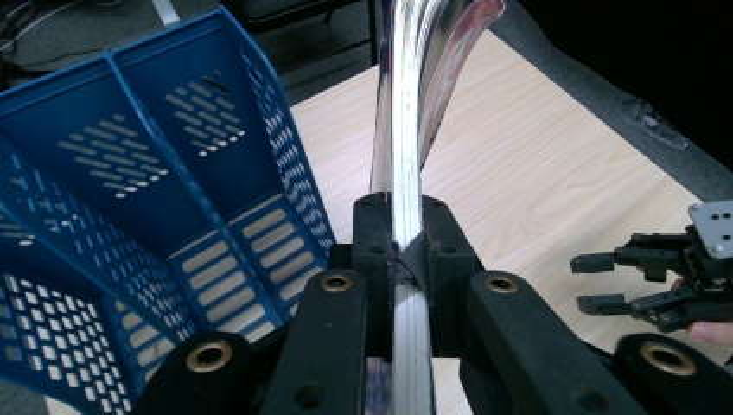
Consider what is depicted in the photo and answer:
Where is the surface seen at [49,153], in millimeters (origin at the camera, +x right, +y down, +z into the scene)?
(-235, -41, 276)

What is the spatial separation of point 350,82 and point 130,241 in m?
0.399

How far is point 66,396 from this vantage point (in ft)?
0.962

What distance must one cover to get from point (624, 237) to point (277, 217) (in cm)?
46.1

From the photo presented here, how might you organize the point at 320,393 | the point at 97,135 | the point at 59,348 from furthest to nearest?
the point at 59,348, the point at 97,135, the point at 320,393

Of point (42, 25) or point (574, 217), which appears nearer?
point (574, 217)

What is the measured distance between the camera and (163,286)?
38.6cm

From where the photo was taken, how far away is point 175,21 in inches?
63.48

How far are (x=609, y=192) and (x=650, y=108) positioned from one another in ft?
3.724

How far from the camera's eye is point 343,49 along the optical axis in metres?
1.552

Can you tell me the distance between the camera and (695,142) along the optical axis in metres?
1.237

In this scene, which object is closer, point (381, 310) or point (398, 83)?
point (381, 310)

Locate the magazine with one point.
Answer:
[424,70]

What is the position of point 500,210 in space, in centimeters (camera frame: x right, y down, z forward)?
(18.3, 0.3, 51.0)

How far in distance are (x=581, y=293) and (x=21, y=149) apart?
0.561m

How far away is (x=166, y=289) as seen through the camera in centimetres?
39.1

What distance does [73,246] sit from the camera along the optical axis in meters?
0.246

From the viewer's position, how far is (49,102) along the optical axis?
0.820 ft
